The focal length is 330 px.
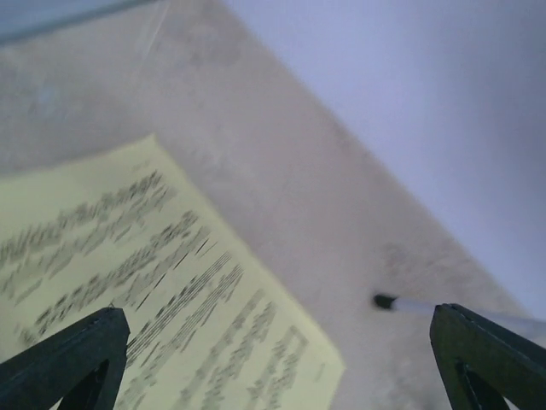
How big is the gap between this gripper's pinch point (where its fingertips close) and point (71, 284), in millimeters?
189

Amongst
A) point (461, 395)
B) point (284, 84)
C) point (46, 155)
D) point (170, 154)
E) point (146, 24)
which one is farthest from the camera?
point (284, 84)

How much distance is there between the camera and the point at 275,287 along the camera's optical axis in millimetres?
325

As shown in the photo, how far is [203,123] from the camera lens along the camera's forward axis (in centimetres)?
37.0

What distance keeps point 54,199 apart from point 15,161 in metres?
0.037

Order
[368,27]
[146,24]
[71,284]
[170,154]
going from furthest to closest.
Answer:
[368,27]
[146,24]
[170,154]
[71,284]

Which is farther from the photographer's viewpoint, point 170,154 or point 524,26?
point 524,26

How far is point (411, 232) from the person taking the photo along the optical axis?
1.788ft

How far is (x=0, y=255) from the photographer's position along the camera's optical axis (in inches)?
8.14

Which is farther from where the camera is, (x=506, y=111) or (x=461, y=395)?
(x=506, y=111)

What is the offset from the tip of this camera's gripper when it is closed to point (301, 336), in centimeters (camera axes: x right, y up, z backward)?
(2.5, -9.1, -22.1)

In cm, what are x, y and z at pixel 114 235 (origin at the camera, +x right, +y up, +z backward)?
(-12.3, -2.3, -25.6)

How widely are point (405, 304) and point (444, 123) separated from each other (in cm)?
28.3

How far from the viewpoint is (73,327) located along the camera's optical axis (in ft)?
0.253

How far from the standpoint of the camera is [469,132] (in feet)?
1.670

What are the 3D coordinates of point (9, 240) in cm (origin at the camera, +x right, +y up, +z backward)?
(-17.1, -2.2, -21.3)

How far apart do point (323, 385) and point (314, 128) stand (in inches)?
13.76

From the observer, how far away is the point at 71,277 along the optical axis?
0.736ft

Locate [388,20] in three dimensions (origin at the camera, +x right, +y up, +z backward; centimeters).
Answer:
(15.7, 25.4, -45.4)

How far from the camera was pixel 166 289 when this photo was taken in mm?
261

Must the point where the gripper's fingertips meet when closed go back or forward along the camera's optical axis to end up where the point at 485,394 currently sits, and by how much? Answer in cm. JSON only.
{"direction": "back", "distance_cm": 1.8}

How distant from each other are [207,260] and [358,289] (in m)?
0.199

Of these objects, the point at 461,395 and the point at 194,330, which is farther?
the point at 194,330

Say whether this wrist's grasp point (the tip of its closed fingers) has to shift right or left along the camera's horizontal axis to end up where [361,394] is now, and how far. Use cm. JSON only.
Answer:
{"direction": "right", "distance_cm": 8.5}

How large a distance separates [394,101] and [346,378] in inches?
15.83

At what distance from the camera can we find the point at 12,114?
0.821ft

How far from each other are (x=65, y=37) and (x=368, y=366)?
17.56 inches
